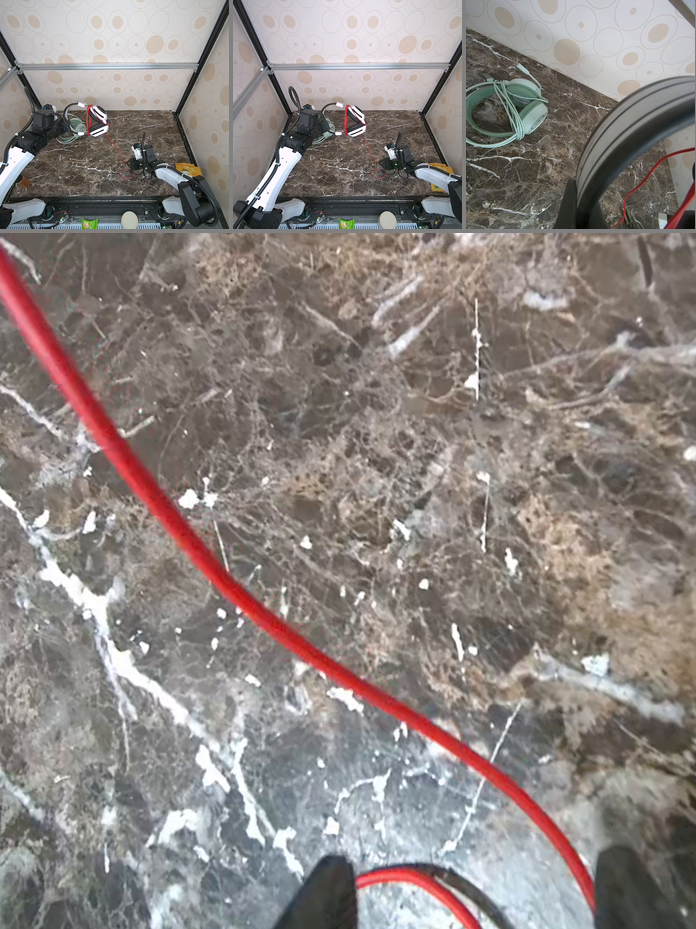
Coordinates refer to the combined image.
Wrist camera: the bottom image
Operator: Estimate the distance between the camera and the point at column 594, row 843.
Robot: 138 millimeters
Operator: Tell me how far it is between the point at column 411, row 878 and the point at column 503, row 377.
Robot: 142 millimeters
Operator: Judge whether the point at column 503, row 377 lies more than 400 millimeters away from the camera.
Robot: no
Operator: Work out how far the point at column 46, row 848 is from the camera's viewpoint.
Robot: 269 millimeters
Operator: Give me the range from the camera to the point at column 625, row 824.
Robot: 134 millimeters
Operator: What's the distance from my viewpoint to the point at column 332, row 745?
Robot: 192 millimeters
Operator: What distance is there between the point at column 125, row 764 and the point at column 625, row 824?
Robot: 188 millimeters
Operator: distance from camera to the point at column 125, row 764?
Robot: 250 millimeters
